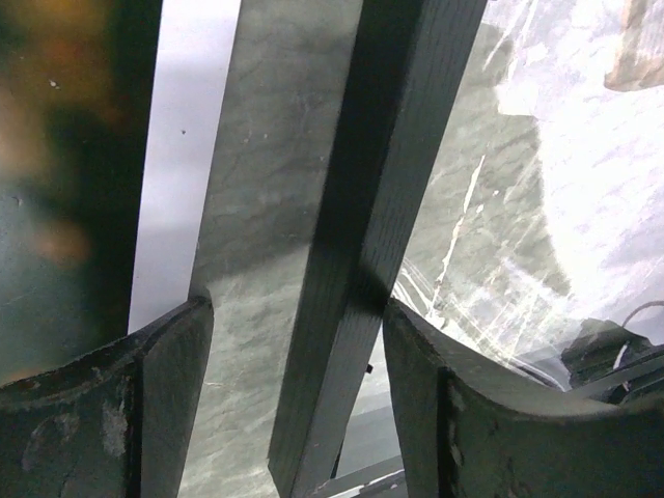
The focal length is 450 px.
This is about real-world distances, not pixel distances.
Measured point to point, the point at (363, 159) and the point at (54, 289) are 9 cm apart.
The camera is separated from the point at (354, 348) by 16 cm.
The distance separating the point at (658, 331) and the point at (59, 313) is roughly 44 cm.
